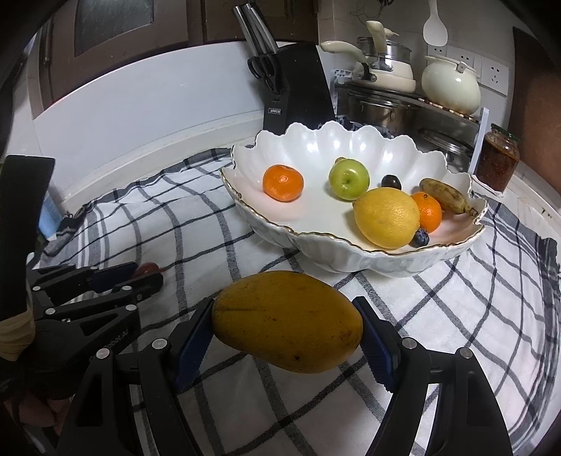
Operator: From where the camera is, is the point at (324, 319) the more distant one compared to the point at (258, 72)? (Y/N)
Robot: N
Operator: Need depth of the point at (343, 321) from the camera. Reply in plain English.
Robot: The estimated depth of the point at (343, 321) from the camera is 8.5cm.
Operator: If I'm looking through this camera, how far away is the point at (319, 104)? Reply in plain English.
Robot: The camera sees the point at (319, 104) at a depth of 40.7cm.
Operator: How far apart, point to point, are the point at (309, 140) and the point at (198, 188)? Reply in plain English.
Robot: Measured point to point, the point at (309, 140) and the point at (198, 188) are 18.5cm apart.
Operator: Estimate how far from the lens the point at (309, 140) is. Reply in plain English.
Robot: The z-distance from the camera to the point at (309, 140) is 30.2cm.
